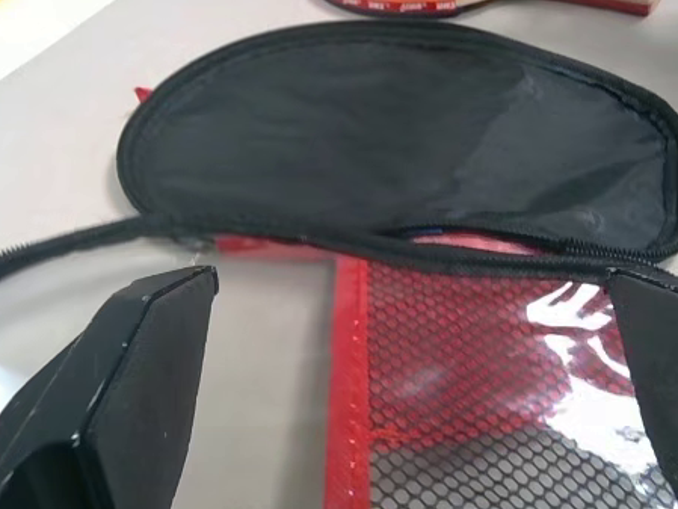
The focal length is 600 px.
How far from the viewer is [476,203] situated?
0.771 ft

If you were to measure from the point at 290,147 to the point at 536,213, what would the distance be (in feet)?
0.404

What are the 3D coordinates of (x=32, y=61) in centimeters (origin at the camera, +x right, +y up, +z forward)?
(-23.7, 15.0, 45.9)

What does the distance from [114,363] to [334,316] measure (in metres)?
0.134

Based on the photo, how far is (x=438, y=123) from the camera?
28.6 centimetres

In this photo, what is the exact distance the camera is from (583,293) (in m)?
0.196

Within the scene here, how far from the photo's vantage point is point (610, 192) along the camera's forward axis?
0.228 metres

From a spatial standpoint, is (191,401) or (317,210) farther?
(317,210)

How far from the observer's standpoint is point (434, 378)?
0.177 metres

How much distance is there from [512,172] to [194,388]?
18.9 cm

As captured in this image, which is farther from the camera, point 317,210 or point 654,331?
point 317,210

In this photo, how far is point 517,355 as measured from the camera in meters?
0.181

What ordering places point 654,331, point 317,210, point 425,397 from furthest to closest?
1. point 317,210
2. point 425,397
3. point 654,331

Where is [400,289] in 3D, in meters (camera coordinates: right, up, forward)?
(0.021, -0.012, 0.206)

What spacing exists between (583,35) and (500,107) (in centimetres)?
10.6

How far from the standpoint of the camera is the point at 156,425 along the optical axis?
75mm

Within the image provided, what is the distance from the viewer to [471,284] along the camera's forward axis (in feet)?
0.670

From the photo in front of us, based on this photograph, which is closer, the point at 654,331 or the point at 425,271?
the point at 654,331

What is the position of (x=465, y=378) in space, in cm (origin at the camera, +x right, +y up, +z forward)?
(3.8, -3.7, 17.6)

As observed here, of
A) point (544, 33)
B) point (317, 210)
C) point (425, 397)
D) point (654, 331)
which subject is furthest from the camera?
point (544, 33)

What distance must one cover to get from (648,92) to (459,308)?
16.1 centimetres

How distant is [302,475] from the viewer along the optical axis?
0.170m

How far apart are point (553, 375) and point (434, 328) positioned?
0.128 feet
